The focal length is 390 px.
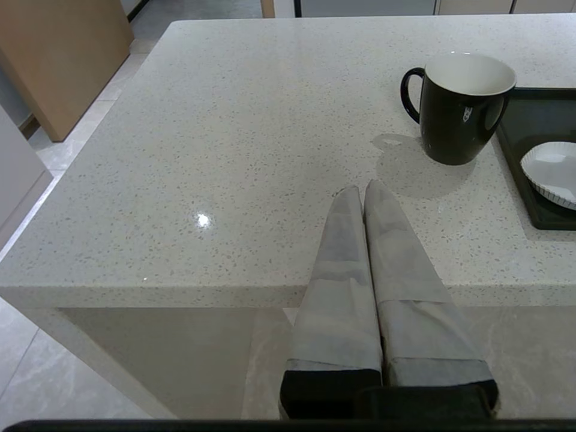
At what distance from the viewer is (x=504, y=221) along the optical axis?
0.37m

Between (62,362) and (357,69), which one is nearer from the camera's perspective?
(357,69)

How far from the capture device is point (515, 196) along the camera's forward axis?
38.9 centimetres

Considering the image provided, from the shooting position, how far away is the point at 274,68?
2.057 ft

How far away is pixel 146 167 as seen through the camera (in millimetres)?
480

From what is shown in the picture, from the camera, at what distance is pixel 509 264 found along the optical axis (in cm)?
33.0

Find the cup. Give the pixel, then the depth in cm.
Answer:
(460, 108), 36.4 cm

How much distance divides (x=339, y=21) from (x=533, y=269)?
0.59 metres

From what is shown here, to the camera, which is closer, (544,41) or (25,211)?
(544,41)

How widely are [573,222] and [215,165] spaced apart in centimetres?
38.5

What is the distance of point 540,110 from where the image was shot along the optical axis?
478 millimetres

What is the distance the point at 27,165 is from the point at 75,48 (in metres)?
0.80

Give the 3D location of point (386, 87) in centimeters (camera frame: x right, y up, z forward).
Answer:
(14.4, 18.8, 56.0)

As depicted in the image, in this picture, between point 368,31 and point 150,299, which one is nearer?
point 150,299

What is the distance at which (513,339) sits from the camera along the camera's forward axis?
3.455 feet

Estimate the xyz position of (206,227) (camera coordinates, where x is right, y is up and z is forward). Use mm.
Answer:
(-82, -12, 404)

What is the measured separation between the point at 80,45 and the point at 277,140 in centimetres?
216.0

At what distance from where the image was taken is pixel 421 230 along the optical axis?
0.37 metres
